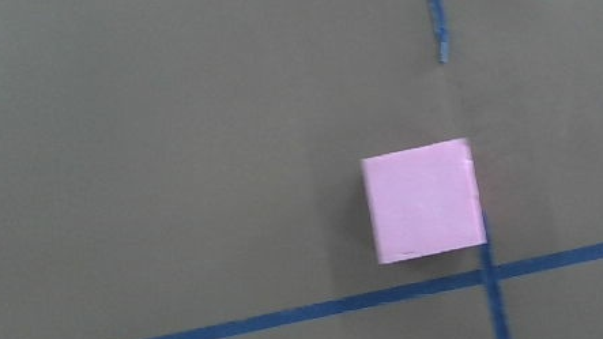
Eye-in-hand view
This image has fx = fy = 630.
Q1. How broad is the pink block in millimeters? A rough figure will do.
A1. approximately 63 millimeters

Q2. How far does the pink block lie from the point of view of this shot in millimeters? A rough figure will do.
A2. approximately 364 millimeters

